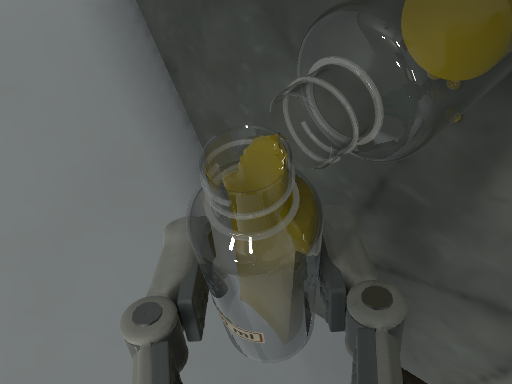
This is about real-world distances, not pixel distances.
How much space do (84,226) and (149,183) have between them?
6.1 cm

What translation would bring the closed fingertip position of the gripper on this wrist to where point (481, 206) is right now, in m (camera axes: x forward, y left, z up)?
(0.049, -0.090, 0.012)

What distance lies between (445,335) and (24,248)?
0.940ft

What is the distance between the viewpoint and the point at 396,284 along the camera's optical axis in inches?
9.65

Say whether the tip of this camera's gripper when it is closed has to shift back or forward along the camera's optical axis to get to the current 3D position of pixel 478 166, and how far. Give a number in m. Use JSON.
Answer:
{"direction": "forward", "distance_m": 0.040}

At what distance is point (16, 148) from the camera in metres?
0.285

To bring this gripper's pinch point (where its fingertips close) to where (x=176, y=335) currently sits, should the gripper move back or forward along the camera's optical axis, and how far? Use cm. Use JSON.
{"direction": "back", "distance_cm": 2.6}

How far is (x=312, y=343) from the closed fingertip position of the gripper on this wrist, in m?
0.449

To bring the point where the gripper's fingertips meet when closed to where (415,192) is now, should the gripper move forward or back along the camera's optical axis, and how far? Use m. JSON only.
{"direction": "forward", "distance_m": 0.073}

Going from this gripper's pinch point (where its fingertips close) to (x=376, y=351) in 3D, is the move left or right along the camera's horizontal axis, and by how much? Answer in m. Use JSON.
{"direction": "right", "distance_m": 0.022}

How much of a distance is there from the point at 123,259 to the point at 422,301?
0.772 feet

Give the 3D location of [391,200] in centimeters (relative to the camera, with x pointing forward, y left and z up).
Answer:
(20.7, -6.8, -0.4)

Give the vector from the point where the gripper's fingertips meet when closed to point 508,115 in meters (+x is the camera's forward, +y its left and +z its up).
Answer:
(0.020, -0.083, 0.043)

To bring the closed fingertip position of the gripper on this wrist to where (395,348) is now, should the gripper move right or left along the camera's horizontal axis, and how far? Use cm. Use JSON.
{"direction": "right", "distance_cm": 2.7}

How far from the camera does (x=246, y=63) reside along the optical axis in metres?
0.236

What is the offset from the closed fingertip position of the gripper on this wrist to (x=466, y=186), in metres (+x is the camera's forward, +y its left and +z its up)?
(0.049, -0.084, 0.020)

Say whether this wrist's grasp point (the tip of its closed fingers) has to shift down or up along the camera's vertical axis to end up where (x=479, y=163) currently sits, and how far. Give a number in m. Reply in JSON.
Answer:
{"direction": "up", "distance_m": 0.029}

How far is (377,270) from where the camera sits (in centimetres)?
25.2

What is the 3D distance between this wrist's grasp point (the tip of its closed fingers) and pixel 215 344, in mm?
344

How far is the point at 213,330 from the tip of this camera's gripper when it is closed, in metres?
0.333
